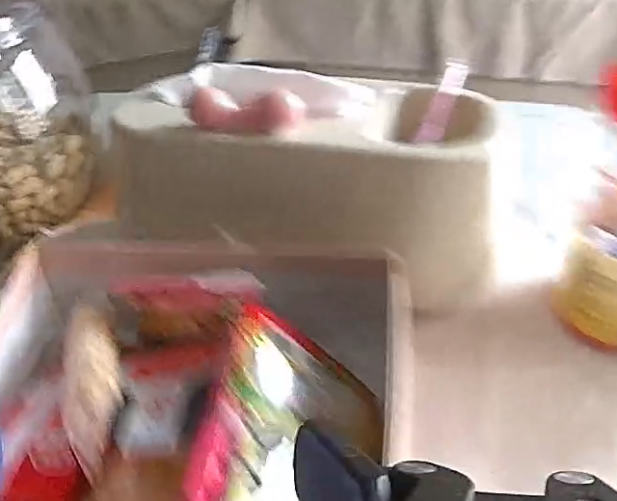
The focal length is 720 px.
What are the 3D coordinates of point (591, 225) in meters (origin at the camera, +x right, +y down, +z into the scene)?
(0.159, -0.014, 0.378)

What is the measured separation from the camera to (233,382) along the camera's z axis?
29.7 cm

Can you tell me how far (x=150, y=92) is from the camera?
46.0cm

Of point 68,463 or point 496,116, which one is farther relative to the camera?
point 496,116

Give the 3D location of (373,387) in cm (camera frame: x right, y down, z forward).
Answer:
(3.5, 7.0, 36.7)

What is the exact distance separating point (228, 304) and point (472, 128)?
0.626ft

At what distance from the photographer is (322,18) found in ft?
4.68

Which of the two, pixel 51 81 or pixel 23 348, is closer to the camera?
pixel 23 348

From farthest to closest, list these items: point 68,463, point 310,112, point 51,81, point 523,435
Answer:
1. point 51,81
2. point 310,112
3. point 523,435
4. point 68,463

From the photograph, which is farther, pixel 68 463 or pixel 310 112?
pixel 310 112

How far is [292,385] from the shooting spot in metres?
0.32

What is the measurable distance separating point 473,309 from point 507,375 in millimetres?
53

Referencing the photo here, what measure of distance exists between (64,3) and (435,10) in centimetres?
82.4

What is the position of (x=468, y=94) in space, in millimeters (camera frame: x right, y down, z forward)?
(104, -97, 444)

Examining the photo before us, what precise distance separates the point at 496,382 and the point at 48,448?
23.4cm

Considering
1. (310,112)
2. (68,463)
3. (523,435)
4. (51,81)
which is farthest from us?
(51,81)

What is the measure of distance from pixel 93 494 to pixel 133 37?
140.0cm

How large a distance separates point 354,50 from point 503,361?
3.784 ft

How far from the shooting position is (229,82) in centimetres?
43.8

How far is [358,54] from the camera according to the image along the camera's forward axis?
1.45m

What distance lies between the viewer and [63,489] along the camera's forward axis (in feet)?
0.91

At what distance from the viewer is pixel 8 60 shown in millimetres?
639

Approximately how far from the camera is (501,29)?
1.36 meters
